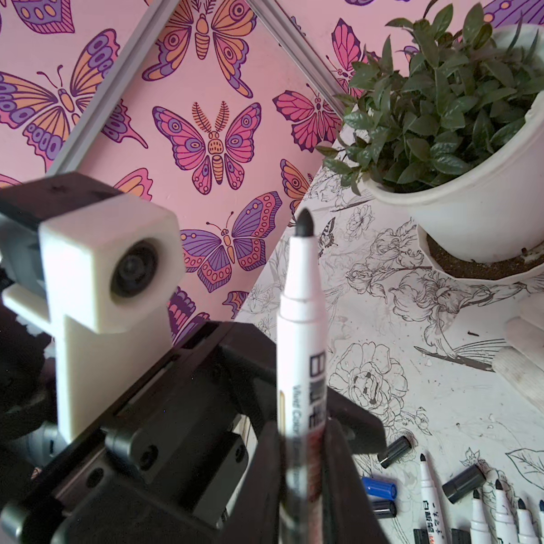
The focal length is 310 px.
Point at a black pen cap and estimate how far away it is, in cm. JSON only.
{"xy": [468, 480], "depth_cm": 25.1}
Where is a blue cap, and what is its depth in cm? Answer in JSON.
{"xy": [384, 490], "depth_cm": 29.4}
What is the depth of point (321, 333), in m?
0.075
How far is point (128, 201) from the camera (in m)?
0.101
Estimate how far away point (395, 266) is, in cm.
41.2
